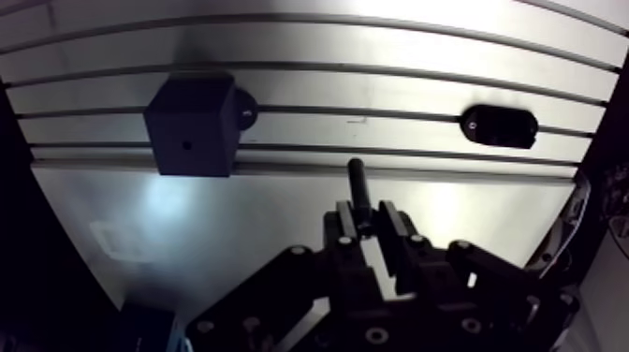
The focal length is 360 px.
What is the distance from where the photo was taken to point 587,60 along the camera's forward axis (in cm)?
30.5

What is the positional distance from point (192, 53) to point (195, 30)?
0.026m

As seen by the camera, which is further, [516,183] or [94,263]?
[94,263]

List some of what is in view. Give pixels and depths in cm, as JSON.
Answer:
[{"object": "bolt", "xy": [356, 183], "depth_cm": 19.3}]

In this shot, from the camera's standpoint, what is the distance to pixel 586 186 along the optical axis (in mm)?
412

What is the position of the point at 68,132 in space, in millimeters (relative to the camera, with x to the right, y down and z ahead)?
(-304, -62, 396)

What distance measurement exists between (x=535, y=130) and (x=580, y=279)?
2.842 meters

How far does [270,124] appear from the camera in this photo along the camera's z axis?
385 millimetres

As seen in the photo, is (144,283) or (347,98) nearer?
(347,98)

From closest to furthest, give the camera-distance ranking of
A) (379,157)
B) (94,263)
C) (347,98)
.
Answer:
1. (347,98)
2. (379,157)
3. (94,263)

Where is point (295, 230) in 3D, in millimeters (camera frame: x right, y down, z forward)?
(-8, 68, 480)

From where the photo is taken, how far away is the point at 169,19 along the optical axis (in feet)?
1.019

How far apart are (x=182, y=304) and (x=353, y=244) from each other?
0.597 metres

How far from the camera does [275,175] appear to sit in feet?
1.372

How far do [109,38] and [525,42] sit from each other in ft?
1.440

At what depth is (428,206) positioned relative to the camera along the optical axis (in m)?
0.443

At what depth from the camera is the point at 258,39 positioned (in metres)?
0.322

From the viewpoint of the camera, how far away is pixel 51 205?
471mm
